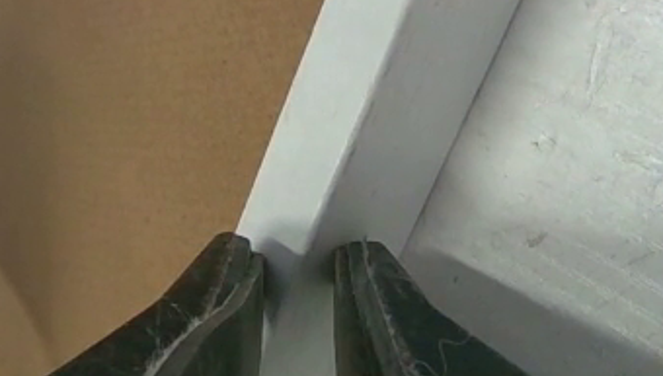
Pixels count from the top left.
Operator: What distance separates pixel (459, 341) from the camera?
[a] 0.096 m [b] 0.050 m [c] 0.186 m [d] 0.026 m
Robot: a
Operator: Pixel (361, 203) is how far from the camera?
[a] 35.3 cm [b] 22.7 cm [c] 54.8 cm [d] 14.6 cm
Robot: d
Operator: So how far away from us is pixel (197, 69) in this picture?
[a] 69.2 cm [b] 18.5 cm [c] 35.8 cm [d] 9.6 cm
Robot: b
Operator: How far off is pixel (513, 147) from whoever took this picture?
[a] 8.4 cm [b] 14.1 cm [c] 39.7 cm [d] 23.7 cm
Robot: b
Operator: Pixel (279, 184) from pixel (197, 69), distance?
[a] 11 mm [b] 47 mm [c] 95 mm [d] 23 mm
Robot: b
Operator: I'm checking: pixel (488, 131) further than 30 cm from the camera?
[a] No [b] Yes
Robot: a
